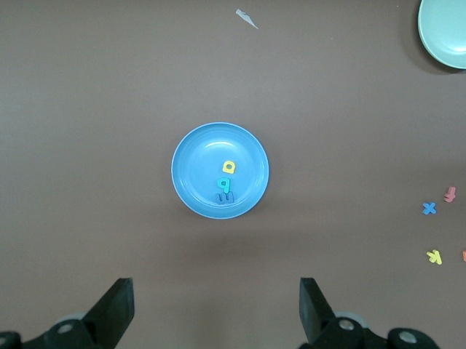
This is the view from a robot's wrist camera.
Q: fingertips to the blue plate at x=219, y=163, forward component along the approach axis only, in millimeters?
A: ~426 mm.
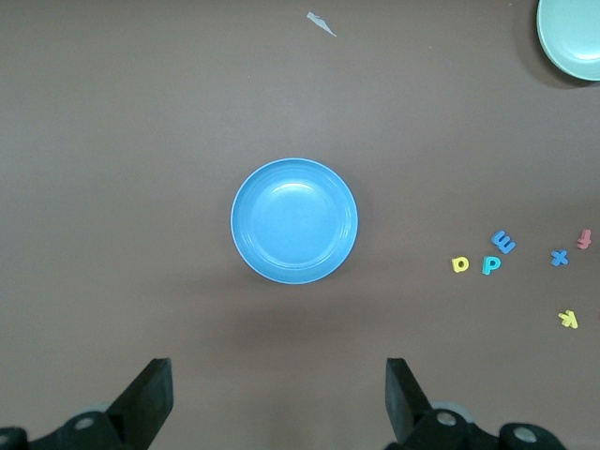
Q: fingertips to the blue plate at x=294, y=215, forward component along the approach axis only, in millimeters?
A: ~421 mm.
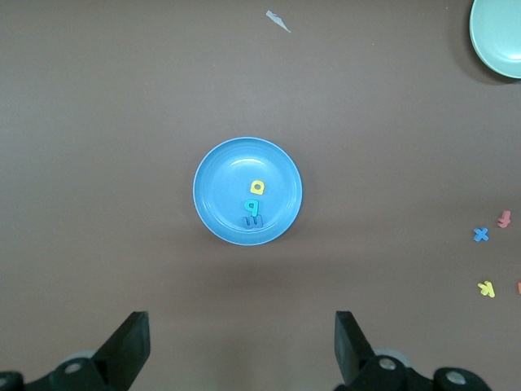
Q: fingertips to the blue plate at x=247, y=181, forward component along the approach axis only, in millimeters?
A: ~426 mm.
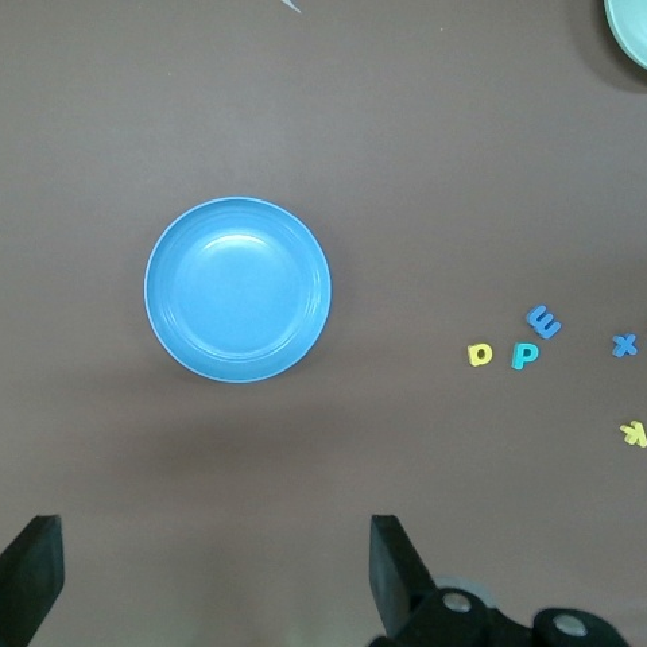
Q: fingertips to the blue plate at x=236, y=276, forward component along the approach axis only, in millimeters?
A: ~411 mm.
